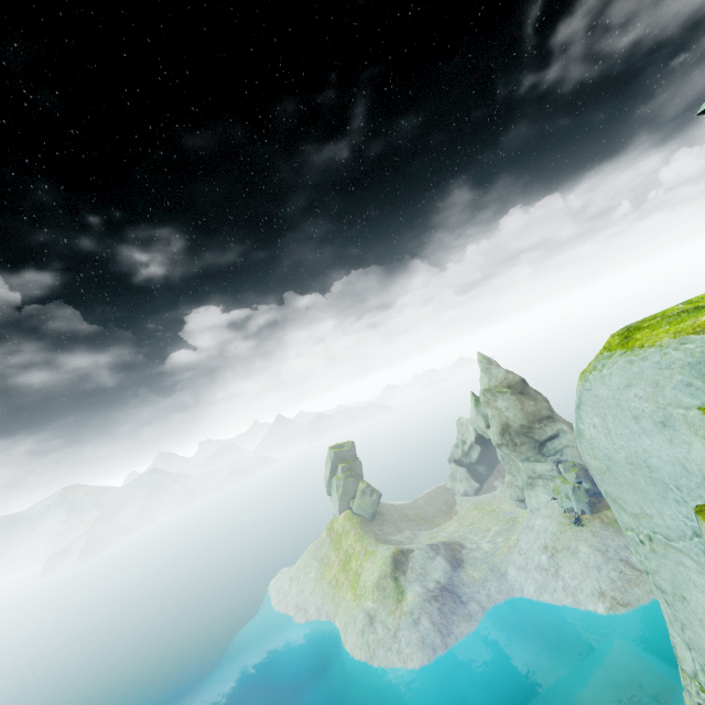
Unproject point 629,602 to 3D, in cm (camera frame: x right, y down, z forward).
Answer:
(3382, 3046, 4303)

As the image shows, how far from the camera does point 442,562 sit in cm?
5906

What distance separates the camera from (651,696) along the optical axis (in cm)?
3638

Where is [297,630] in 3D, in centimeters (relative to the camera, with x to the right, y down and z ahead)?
(-1010, 5154, 6531)

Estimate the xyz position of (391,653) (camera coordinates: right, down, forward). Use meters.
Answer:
(5.45, 42.01, 49.16)

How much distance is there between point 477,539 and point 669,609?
240ft

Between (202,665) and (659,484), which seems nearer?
(659,484)

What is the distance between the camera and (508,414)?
218 ft

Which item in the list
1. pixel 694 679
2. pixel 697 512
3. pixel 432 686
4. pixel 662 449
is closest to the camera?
pixel 697 512

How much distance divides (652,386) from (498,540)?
7250 cm

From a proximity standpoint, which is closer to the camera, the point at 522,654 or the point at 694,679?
the point at 694,679

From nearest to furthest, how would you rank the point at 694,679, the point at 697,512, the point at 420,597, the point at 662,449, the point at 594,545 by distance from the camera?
the point at 697,512, the point at 662,449, the point at 694,679, the point at 594,545, the point at 420,597

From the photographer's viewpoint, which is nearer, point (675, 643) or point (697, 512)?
point (697, 512)

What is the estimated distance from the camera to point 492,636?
47562 mm

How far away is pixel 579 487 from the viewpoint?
178 feet

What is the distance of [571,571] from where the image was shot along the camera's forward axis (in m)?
48.3

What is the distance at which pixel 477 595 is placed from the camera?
2103 inches

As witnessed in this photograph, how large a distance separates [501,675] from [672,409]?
2305 inches

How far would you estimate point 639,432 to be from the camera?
2.76 meters

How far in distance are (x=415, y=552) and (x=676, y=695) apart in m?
33.6

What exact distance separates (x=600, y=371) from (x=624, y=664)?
5759 cm

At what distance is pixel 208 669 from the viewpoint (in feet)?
236

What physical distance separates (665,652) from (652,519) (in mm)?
56978
